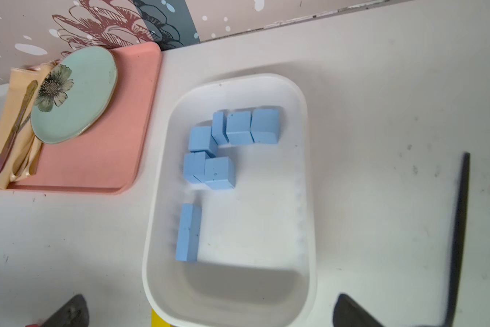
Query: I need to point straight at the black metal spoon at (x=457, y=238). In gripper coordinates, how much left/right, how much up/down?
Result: Right: 8.7 inches, down: 2.6 inches.
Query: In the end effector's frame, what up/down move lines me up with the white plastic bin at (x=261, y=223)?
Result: Down: 3.7 inches.
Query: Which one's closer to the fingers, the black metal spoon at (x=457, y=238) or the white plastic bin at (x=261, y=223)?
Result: The white plastic bin.
